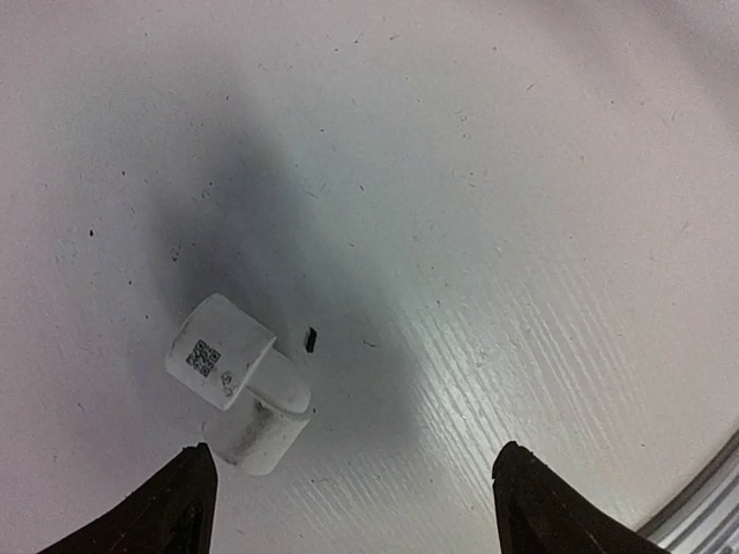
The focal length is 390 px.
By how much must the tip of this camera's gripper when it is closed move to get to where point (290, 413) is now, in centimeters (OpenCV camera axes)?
(-2.5, -0.1, 3.9)

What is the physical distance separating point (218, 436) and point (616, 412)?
0.605 ft

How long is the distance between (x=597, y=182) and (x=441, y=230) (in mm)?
87

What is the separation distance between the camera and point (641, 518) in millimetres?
158

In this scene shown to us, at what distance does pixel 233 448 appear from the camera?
0.127 metres

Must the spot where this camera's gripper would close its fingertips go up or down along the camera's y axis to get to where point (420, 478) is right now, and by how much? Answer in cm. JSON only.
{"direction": "down", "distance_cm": 4.2}

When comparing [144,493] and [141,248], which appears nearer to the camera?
[144,493]

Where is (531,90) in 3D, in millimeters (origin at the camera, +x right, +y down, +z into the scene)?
(86, -89, 170)

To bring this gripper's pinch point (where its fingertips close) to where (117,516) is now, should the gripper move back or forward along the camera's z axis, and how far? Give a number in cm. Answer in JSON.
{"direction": "back", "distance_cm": 3.8}

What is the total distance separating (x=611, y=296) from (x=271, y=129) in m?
0.179

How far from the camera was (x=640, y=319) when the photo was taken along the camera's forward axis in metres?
0.164

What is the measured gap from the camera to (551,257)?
0.542 feet

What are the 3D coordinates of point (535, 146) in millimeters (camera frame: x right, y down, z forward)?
(83, -59, 168)

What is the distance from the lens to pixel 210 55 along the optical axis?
17.0 cm

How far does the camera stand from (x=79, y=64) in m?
0.170

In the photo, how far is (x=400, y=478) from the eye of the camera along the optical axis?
0.522 ft

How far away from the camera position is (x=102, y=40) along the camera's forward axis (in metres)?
0.171

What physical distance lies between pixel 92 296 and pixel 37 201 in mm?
70

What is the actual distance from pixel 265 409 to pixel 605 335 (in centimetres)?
15.7

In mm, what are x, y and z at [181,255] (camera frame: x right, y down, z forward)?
(-80, -6, 164)

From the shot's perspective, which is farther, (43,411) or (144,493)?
(43,411)

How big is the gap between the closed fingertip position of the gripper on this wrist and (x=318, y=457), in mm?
75

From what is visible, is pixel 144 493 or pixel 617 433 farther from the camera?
pixel 617 433

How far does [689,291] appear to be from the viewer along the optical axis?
0.165 m

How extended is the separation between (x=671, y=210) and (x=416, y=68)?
0.516 ft
